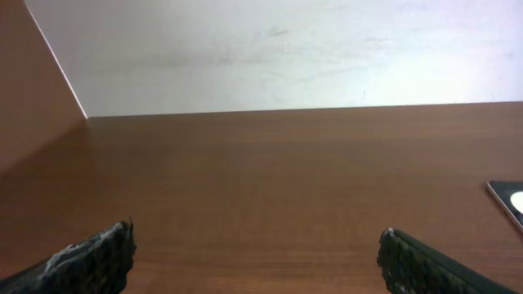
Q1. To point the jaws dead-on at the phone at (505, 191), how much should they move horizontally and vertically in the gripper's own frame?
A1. Move 12.3 in to the right and 5.0 in down.

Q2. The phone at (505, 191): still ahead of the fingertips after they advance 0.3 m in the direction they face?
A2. no

